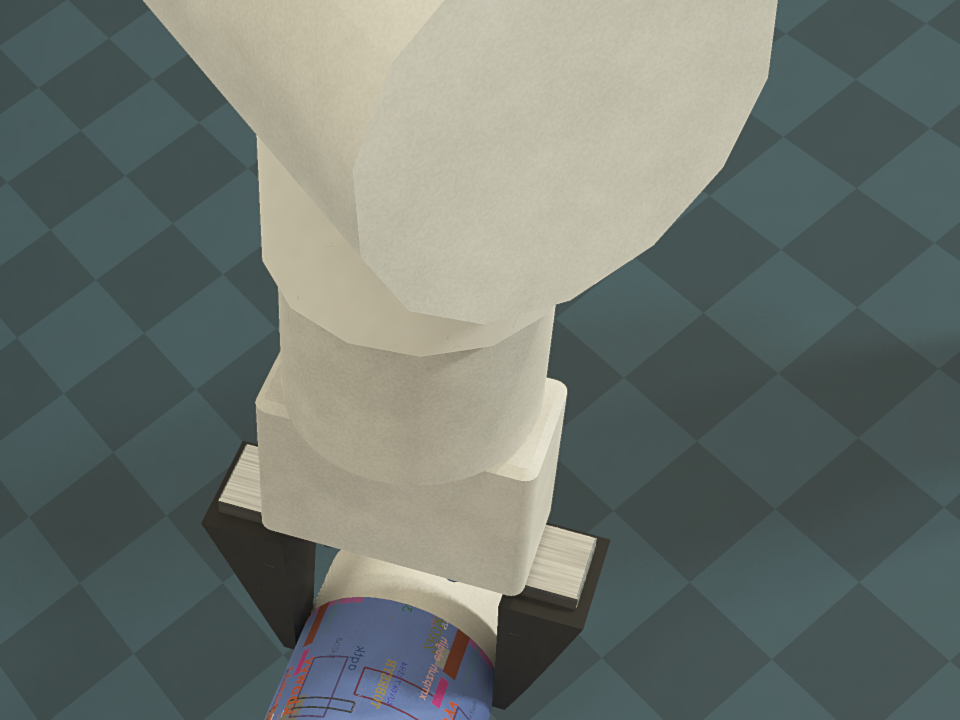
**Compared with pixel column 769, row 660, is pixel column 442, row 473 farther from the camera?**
no

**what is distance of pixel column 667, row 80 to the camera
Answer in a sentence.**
From where the picture was taken, pixel column 667, row 80 is about 33 cm away.

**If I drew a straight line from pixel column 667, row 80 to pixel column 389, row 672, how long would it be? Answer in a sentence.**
From pixel column 667, row 80 to pixel column 389, row 672 it is 22 cm.

